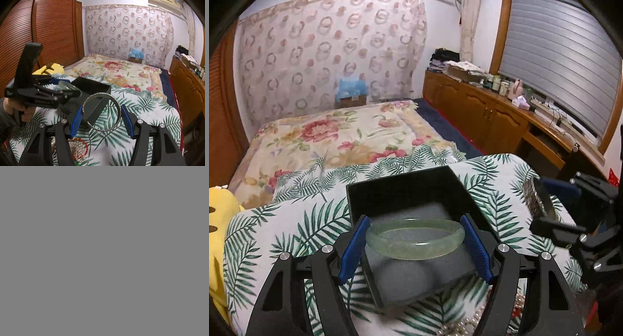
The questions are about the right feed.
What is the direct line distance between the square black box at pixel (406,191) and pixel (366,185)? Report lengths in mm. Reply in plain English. The vector from the square black box at pixel (406,191) to pixel (366,185) has a length of 51 mm.
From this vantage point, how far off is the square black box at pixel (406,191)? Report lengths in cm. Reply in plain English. From where the picture was taken, the square black box at pixel (406,191) is about 19.3 cm away.
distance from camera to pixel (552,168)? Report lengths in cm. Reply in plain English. Seen from the camera, pixel (552,168) lies at a depth of 108.3 cm.
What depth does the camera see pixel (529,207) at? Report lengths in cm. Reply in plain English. Looking through the camera, pixel (529,207) is about 10.1 cm away.
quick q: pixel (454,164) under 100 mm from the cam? no
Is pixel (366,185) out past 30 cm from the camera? no
